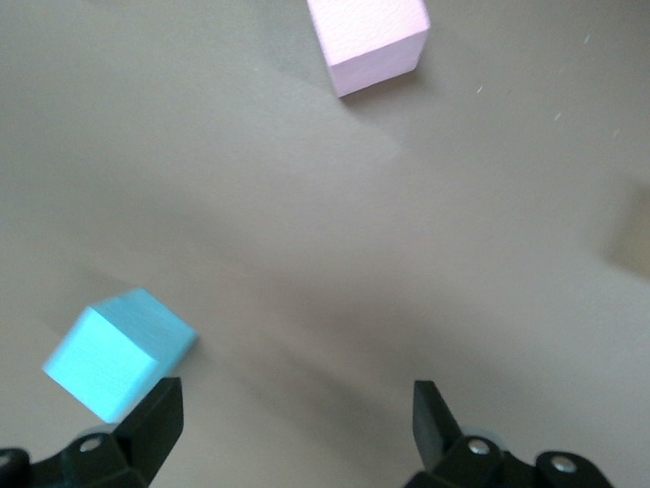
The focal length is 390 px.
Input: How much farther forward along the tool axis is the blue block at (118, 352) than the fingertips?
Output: 3.8 inches.
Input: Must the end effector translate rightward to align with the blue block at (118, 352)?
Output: No.
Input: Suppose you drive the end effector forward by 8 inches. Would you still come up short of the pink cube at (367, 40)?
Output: No.
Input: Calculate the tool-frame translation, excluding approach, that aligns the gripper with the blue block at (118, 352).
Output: 5.1 inches left and 0.9 inches down.
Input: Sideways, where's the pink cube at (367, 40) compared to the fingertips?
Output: 1.4 inches right.
